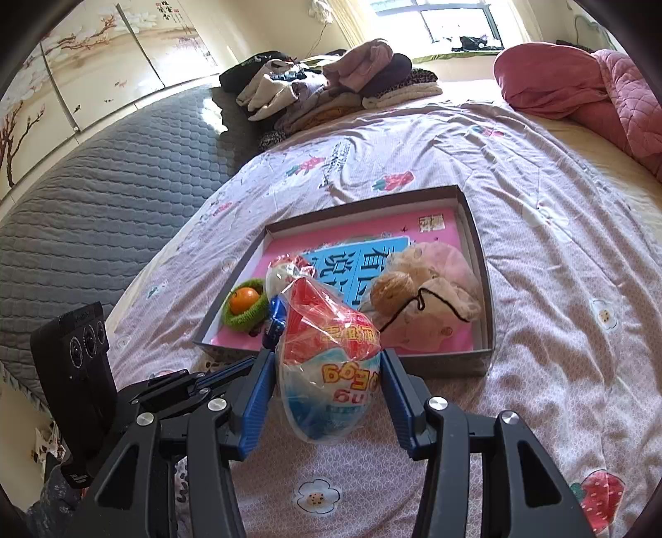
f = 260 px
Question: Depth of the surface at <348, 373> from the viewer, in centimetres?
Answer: Estimated at 9.5 centimetres.

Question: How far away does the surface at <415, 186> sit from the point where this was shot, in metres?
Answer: Maybe 0.354 metres.

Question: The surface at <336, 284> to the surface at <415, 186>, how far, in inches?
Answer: Close to 8.5 inches.

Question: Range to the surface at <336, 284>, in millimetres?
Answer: Somewhere near 273 millimetres.

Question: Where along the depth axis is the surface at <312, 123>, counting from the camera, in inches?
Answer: That's 42.3 inches.

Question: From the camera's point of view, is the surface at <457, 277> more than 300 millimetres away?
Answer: No

